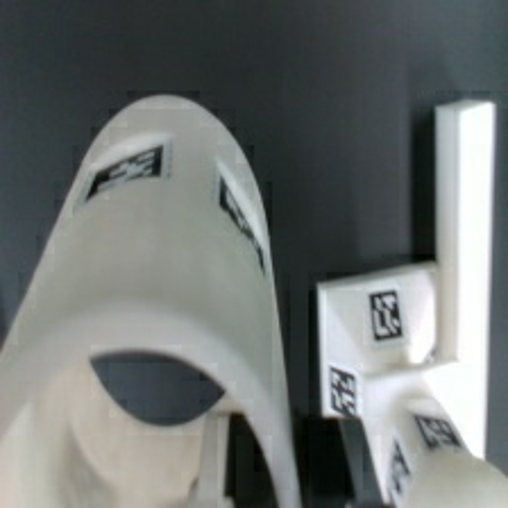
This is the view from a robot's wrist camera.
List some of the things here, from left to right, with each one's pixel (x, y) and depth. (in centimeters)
- white plastic lamp base: [404, 352]; 24.8 cm
- white rectangular bar: [463, 130]; 22.4 cm

